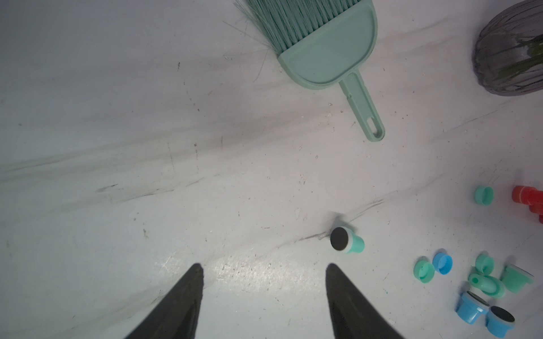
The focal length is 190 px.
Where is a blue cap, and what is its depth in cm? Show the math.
Pixel: (474, 306)
Edges: (463, 319), (479, 297)
Apparent size = sqrt((479 - 463)^2 + (319 - 297)^2) = 27 px
Real size: about 3.9 cm
Depth = focal length * real size / apparent size = 190 * 3.9 / 27 = 27.4 cm
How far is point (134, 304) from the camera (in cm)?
17.7
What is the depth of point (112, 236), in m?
0.169
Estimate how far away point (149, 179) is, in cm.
17.3
